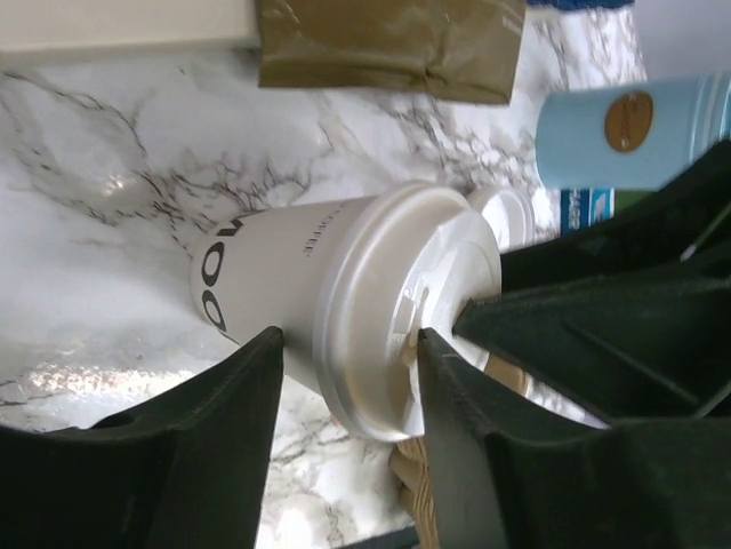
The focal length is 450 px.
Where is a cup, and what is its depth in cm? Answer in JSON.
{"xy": [348, 275], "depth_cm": 12.2}
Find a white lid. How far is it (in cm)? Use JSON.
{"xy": [506, 208], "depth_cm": 38.2}
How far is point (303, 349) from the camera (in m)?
0.134
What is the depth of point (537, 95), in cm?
45.5
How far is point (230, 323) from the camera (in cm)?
17.6
